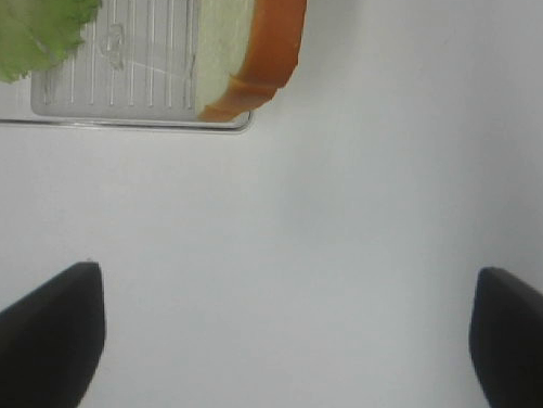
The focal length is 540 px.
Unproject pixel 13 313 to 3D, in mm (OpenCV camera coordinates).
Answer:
(-44, 18, 96)

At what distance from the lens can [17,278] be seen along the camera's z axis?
31.6 centimetres

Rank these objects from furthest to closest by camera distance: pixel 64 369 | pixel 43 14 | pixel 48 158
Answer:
1. pixel 48 158
2. pixel 43 14
3. pixel 64 369

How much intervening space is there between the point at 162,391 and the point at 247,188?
4.97 inches

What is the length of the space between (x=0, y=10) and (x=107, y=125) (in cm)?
7.8

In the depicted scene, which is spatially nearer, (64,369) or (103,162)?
(64,369)

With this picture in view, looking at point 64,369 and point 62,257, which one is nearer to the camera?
point 64,369

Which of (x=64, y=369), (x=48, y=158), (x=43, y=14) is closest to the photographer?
(x=64, y=369)

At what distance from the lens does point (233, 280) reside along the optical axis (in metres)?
0.322

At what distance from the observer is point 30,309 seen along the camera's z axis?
96mm

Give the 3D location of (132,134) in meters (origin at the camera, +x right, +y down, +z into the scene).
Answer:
(-0.079, -0.040, 0.312)

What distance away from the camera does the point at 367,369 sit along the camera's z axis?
33.0cm

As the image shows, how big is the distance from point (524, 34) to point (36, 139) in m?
0.292

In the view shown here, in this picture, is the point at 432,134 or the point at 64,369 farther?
the point at 432,134

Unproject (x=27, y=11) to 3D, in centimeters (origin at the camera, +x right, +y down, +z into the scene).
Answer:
(-12.6, -9.9, 28.1)

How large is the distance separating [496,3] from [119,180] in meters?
0.247

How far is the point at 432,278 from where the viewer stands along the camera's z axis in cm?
32.8

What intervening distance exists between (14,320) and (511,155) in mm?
301

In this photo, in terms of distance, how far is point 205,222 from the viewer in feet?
1.045

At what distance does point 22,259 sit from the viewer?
315 millimetres

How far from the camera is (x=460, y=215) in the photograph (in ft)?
1.068

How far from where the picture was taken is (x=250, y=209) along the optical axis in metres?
0.319

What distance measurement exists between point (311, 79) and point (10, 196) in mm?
183
